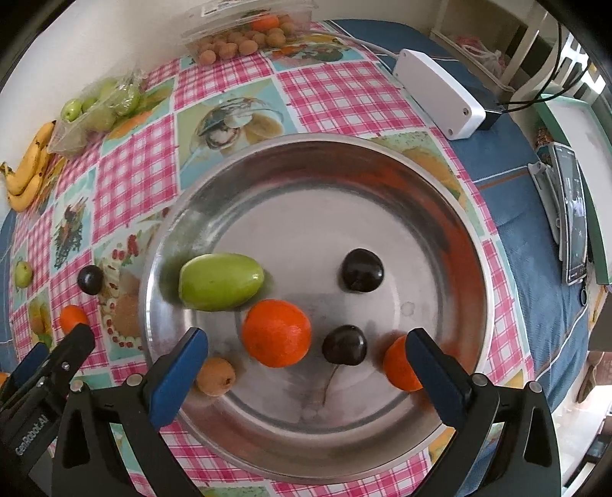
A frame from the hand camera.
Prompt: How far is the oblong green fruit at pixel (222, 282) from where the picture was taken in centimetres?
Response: From the lens, the oblong green fruit at pixel (222, 282) is about 12.8 cm away.

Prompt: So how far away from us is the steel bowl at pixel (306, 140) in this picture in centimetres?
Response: The distance from the camera to the steel bowl at pixel (306, 140) comes out to 14.3 cm.

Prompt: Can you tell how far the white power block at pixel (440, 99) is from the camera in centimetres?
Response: In this image, the depth of the white power block at pixel (440, 99) is roughly 16.0 cm.

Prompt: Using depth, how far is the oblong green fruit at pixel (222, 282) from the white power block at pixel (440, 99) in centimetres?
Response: The oblong green fruit at pixel (222, 282) and the white power block at pixel (440, 99) are 25.1 cm apart.

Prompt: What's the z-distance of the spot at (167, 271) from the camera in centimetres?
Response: Seen from the camera, the spot at (167, 271) lies at a depth of 13.9 cm.

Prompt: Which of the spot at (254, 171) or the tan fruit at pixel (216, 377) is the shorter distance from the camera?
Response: Of the spot at (254, 171) and the tan fruit at pixel (216, 377), the shallower in depth is the tan fruit at pixel (216, 377).

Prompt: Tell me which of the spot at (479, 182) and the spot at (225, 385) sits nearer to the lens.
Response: When the spot at (479, 182) and the spot at (225, 385) are compared by distance to the camera, the closer is the spot at (225, 385).

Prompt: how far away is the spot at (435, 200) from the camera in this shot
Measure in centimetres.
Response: The depth at the spot at (435, 200) is 13.7 cm.

